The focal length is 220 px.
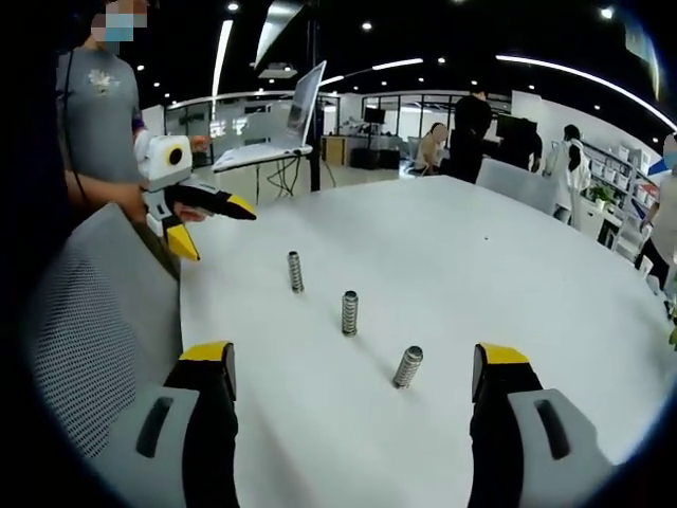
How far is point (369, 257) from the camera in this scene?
37.7 cm

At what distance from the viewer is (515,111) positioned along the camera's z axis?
3001 mm

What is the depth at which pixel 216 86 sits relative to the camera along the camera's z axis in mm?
3751

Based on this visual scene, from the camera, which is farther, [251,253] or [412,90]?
[412,90]

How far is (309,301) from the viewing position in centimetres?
28.2

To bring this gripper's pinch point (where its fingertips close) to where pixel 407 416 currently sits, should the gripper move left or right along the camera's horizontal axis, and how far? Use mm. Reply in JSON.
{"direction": "right", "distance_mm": 48}

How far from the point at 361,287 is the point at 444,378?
168mm

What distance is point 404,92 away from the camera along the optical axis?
185.77 inches

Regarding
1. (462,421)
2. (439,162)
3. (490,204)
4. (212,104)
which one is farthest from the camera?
(212,104)

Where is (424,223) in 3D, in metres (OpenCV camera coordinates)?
(0.184, -0.062, 0.514)

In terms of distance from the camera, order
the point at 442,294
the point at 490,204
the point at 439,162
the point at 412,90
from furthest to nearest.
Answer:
the point at 412,90 → the point at 439,162 → the point at 490,204 → the point at 442,294

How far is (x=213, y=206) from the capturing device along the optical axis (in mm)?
247

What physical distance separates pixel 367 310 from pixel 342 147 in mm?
5156

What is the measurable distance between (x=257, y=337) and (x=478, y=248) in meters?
0.435

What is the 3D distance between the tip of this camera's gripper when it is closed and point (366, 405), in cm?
8.6

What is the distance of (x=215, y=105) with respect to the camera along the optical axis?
4056mm

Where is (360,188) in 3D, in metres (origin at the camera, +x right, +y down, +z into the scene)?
(0.043, -0.212, 0.764)

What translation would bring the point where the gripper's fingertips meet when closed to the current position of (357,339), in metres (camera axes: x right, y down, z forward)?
(0.006, 0.036, 0.106)

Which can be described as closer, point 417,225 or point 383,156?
point 417,225

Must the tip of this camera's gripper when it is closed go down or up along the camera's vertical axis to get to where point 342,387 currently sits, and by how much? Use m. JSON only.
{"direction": "down", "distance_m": 0.066}

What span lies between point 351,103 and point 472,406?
6.474m

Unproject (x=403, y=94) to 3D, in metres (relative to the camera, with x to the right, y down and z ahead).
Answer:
(1.465, -4.072, 4.753)

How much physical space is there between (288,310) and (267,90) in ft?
20.213

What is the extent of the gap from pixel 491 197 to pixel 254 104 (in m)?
5.842

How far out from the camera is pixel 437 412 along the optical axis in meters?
0.151

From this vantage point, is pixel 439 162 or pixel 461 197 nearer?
pixel 461 197

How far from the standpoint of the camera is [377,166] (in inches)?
191.91
